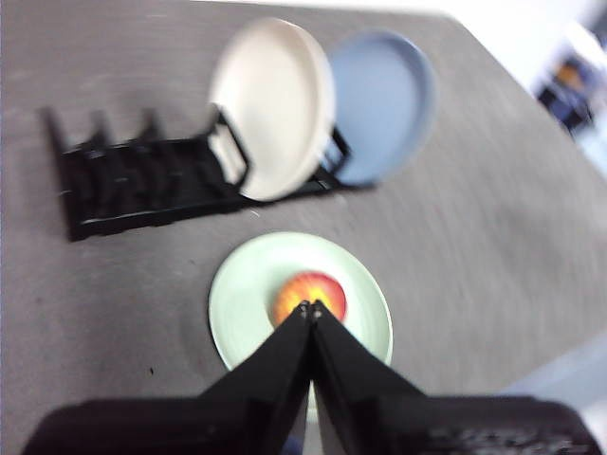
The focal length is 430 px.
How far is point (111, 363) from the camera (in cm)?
39.0
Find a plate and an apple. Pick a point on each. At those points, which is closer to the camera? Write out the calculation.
Plate: pixel (382, 75), depth: about 58.3 cm
Apple: pixel (310, 286), depth: about 42.3 cm
Comparison: 42.3 < 58.3
Answer: apple
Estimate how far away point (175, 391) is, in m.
0.394
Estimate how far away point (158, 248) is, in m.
0.472
